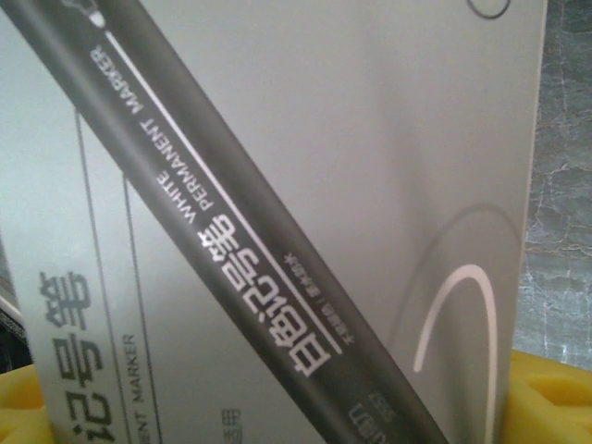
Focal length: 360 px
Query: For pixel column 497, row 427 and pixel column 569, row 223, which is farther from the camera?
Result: Farther: pixel column 569, row 223
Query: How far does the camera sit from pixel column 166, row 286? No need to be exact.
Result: That's 6cm.
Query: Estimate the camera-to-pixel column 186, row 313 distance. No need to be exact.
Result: Its depth is about 6cm.
